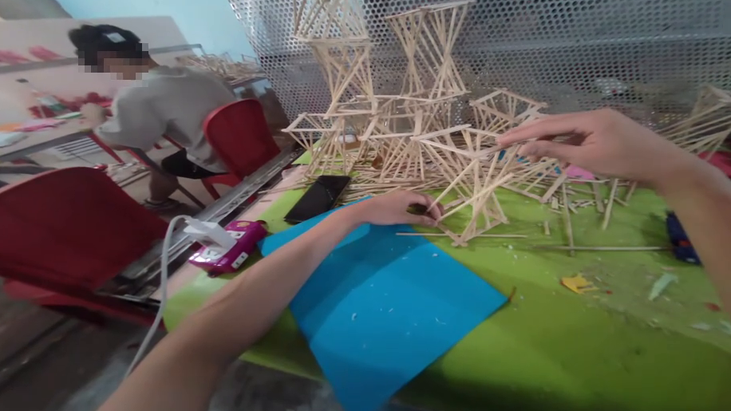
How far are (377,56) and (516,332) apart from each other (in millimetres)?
658

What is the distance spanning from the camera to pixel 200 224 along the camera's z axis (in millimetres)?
358

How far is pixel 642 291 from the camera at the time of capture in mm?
268

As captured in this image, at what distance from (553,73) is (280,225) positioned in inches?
30.10

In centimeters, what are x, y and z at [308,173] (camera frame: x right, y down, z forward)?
(-12.4, -9.5, 57.0)

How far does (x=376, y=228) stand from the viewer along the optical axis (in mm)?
416

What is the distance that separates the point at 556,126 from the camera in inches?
8.34

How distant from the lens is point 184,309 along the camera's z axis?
1.181 ft

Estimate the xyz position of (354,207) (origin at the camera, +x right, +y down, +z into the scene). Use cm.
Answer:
(-1.4, 0.3, 36.5)

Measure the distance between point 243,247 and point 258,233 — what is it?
36 mm

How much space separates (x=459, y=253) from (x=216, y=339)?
298 mm

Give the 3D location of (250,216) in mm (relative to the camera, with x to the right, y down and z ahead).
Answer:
(-209, 24, 497)

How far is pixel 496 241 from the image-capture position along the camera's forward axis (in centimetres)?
35.8

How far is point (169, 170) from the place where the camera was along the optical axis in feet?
5.157

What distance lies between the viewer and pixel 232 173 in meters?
1.409

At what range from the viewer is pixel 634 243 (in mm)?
316

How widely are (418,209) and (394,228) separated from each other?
2.50 inches

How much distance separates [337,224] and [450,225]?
0.600ft
